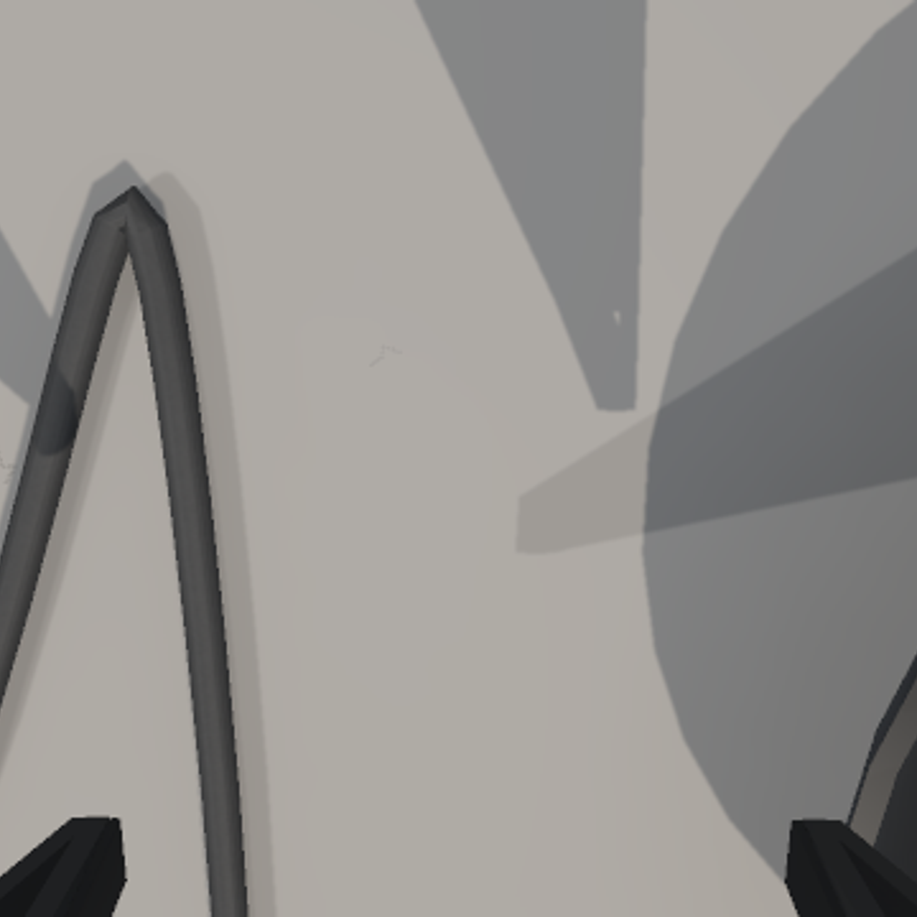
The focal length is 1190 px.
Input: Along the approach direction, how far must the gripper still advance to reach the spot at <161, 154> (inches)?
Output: roughly 2.0 inches
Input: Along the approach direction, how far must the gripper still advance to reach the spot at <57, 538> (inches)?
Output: roughly 1.9 inches
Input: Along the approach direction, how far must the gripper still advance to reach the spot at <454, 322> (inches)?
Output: roughly 2.0 inches
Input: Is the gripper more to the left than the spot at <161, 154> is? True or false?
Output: false
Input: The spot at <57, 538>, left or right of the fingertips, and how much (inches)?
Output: left: 2.1 inches
